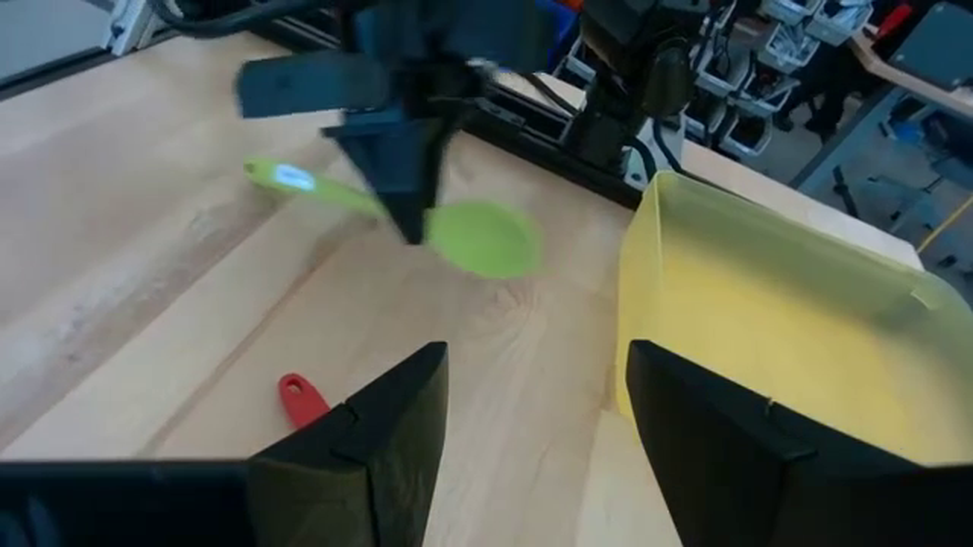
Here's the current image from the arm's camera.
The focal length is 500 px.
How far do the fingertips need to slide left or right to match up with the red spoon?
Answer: 97 millimeters to the left
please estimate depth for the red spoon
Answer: 230 millimeters
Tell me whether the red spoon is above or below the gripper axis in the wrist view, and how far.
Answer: 82 millimeters down
